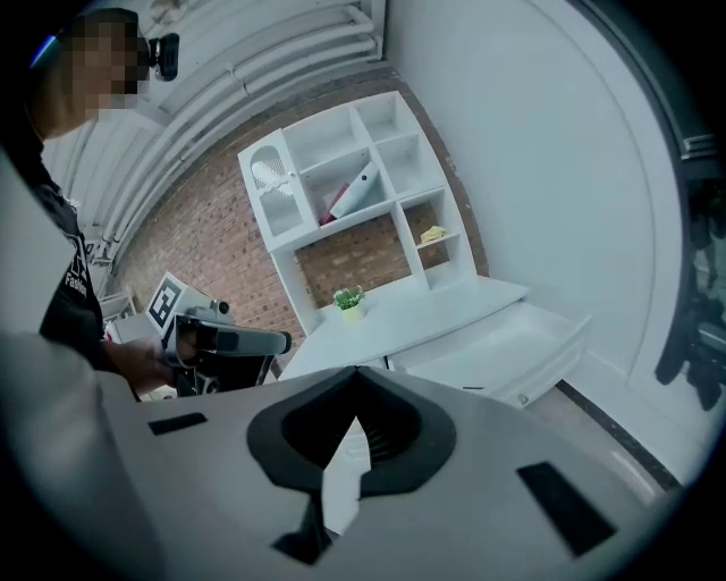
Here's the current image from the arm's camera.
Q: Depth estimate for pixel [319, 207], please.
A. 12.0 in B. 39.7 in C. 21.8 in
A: B
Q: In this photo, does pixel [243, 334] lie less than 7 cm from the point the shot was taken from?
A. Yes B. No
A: B
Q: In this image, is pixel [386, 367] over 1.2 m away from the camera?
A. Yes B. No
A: B
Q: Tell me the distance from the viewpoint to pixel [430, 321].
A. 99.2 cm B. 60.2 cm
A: B
